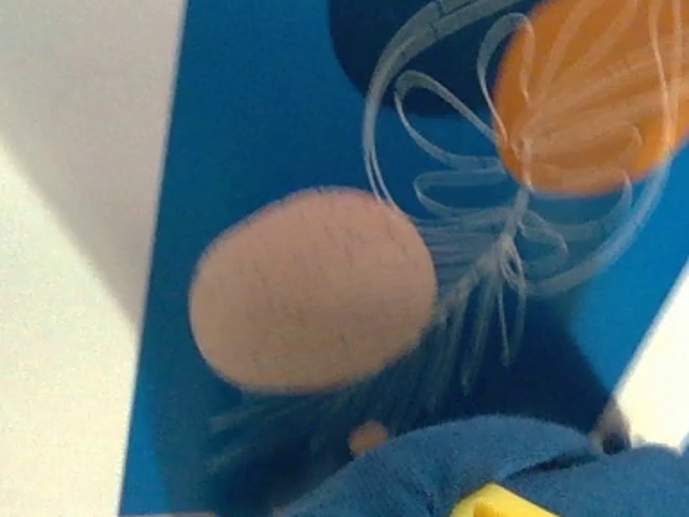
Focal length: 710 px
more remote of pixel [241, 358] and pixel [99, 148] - pixel [241, 358]
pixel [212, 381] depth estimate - 513 mm
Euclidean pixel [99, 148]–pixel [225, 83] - 78 mm
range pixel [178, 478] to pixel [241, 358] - 127 mm
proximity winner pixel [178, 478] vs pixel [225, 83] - pixel [225, 83]
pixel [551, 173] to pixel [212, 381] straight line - 279 mm
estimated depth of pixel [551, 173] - 475 mm
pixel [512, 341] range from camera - 557 mm
